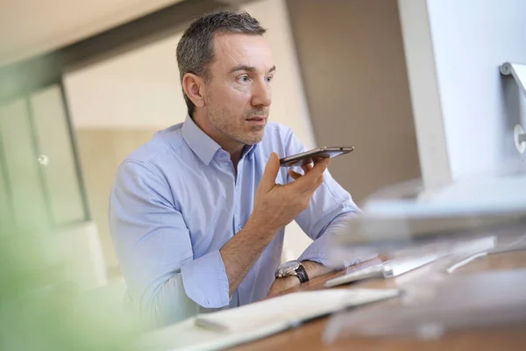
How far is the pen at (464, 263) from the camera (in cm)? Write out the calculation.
Edge pixels: (447, 271), (485, 252)
True size parallel to the image plane ≈ 6.3 cm
Size in the image = sqrt((485 - 447)^2 + (271 - 252)^2) = 42 px
Focal length ≈ 590 px
Distance from the camera = focal length * true size / size in the image = 590 * 6.3 / 42 = 88.5 cm
